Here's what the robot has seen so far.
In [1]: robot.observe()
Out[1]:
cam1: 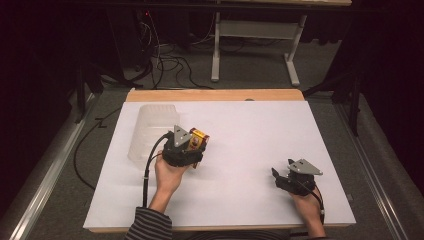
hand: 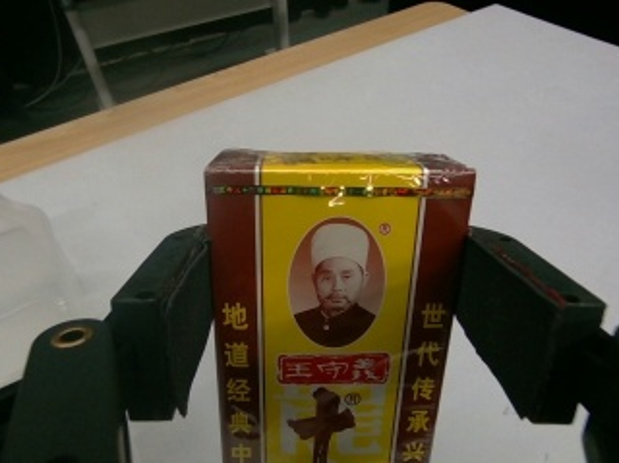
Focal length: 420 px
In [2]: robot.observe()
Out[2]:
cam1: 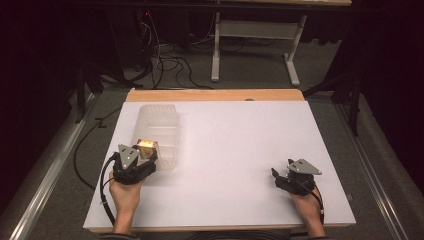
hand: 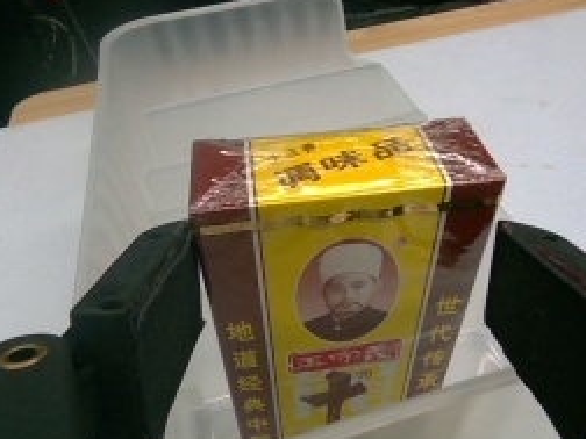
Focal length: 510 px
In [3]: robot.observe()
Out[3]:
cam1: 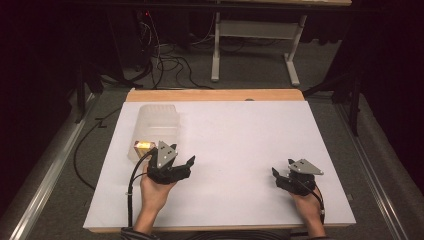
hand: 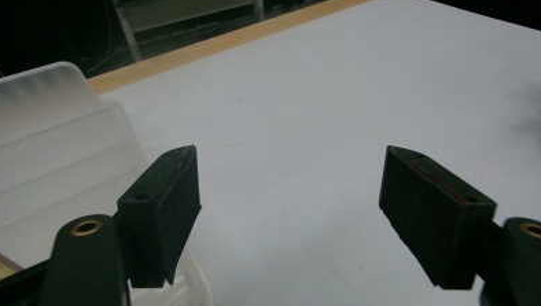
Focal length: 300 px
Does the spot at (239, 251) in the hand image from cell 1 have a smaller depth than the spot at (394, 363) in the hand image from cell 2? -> Yes
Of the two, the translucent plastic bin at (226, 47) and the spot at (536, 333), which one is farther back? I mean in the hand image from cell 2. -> The translucent plastic bin at (226, 47)
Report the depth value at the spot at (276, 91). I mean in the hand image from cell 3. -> Approx. 0.350 m
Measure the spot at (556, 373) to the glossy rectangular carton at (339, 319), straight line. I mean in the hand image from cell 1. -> Approx. 0.042 m
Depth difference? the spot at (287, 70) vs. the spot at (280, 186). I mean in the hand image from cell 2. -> Approx. 0.198 m
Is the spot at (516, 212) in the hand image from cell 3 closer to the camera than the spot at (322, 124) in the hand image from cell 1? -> Yes
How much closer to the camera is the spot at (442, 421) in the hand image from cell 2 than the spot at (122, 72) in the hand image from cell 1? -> 1.514 m
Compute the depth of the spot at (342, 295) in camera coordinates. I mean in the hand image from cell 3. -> Approx. 0.193 m
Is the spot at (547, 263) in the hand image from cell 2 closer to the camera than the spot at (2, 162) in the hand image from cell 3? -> Yes
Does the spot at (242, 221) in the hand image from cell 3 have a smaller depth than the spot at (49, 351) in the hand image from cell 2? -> No
